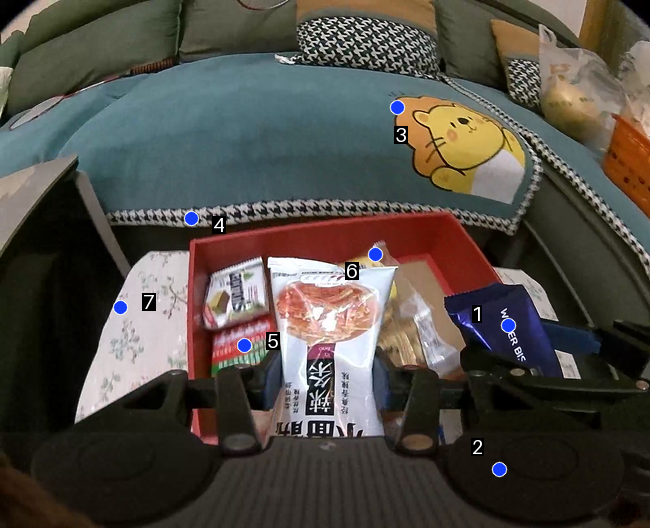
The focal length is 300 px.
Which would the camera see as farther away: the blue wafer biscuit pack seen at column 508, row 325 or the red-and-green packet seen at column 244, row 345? the red-and-green packet
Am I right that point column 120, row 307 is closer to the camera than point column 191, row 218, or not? yes
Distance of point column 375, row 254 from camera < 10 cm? no
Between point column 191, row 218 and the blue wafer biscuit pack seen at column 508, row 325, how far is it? 36.8 cm
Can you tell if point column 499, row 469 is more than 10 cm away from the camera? no
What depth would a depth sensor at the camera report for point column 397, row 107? 35.7 cm
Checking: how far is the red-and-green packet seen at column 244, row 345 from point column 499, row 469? 21.2 cm
